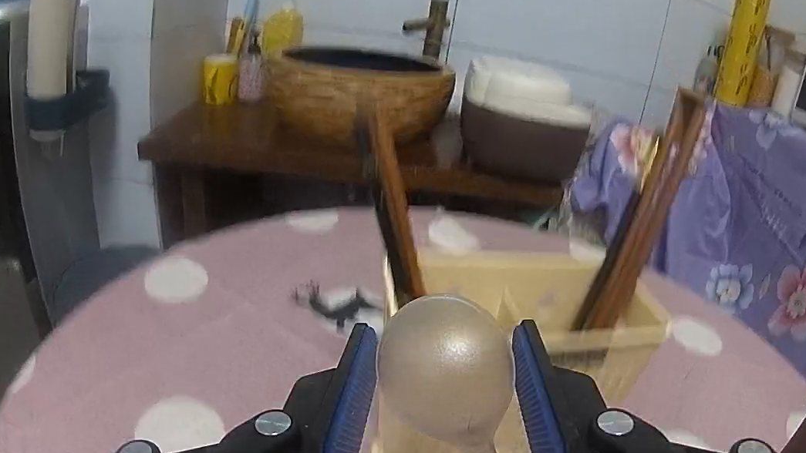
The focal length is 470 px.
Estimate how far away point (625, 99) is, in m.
1.271
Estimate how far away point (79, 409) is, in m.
0.251
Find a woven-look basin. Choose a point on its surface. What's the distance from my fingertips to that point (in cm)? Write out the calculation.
Where the fingertips would meet: at (444, 337), depth ~ 13.1 cm
Woven-look basin: at (318, 88), depth ~ 77.0 cm
Ahead = object depth - fingertip depth = 77.0 - 13.1 = 63.9 cm
Right of the fingertips ~ -21.8 cm
Down from the fingertips ~ -25.0 cm
Total distance = sqrt(ahead**2 + right**2 + down**2) = sqrt(63.9**2 + (-21.8)**2 + (-25.0)**2) = 72.0 cm
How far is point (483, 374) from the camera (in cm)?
11.8
